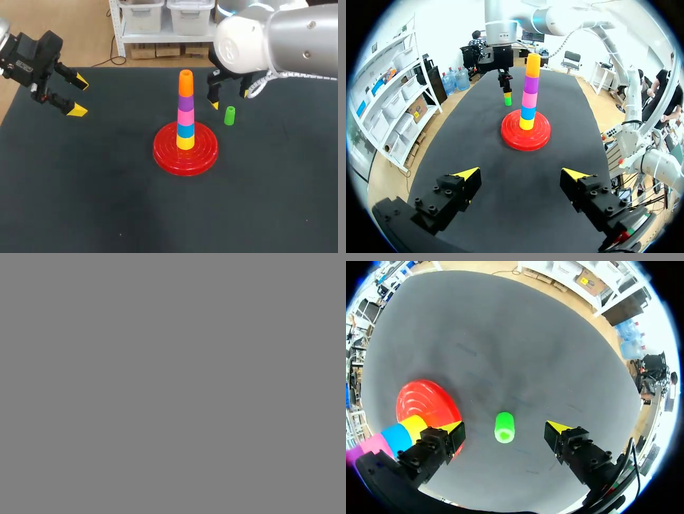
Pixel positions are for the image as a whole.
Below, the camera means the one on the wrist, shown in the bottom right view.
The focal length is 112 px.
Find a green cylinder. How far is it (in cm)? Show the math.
Pixel: (505, 427)
Opposite edges: (494, 427), (515, 427)
Apparent size = 515 - 494 = 21 px
Actual size: about 2.4 cm
Depth = focal length * actual size / apparent size = 112 * 2.4 / 21 = 12.8 cm
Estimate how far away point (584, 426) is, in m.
0.18
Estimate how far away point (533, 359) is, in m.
0.17
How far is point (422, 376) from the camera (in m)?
0.17
